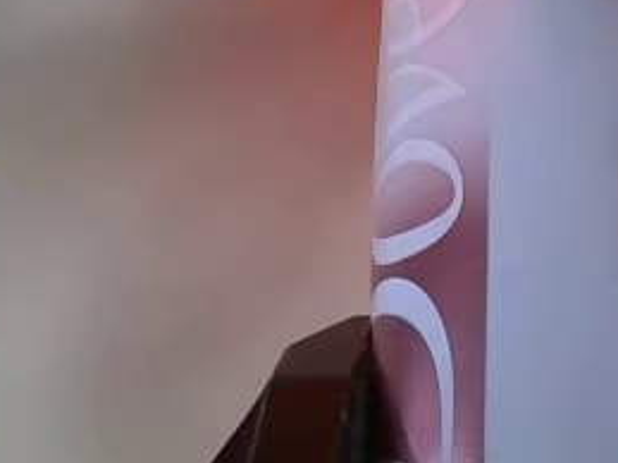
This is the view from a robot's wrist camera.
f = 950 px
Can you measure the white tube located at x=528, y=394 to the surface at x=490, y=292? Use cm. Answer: 1 centimeter
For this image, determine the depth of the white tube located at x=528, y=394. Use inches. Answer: 3 inches
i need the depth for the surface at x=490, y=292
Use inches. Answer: 3 inches
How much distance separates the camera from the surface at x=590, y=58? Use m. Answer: 0.09 meters
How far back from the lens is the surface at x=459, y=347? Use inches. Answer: 3 inches
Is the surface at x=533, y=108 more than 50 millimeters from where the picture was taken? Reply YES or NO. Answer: YES
